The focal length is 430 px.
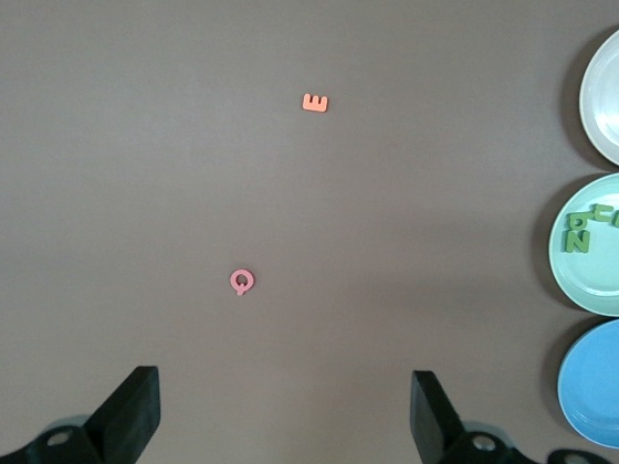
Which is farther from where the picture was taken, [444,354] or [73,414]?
[73,414]

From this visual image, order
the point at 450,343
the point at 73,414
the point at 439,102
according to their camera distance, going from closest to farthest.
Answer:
1. the point at 439,102
2. the point at 450,343
3. the point at 73,414

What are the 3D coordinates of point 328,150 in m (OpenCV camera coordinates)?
(0.027, -0.113, 0.595)

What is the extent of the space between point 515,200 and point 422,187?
0.429 feet

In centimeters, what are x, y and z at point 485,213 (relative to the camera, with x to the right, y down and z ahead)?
(24.7, -2.6, 59.7)

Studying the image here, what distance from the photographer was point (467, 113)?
0.58 meters

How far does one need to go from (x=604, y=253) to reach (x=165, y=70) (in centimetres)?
66.2

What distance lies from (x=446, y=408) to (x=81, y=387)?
0.70m

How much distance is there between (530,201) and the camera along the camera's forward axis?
23.27 inches

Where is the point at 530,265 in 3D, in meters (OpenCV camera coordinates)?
(0.314, 0.048, 0.604)

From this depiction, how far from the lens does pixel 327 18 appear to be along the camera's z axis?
0.57 meters

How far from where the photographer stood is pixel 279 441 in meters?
0.66

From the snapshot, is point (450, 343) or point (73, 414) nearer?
point (450, 343)

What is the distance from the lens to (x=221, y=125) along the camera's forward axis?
597 millimetres

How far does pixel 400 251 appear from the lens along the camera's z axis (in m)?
0.61

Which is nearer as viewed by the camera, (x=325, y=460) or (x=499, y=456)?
(x=499, y=456)

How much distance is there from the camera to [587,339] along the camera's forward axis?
60.5cm

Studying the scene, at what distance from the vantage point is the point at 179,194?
0.61m

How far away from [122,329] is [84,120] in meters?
0.31

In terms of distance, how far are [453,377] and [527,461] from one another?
1.880 feet

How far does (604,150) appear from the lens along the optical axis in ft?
1.82

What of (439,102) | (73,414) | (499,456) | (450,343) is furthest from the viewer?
(73,414)

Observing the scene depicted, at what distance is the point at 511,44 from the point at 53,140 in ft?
2.13
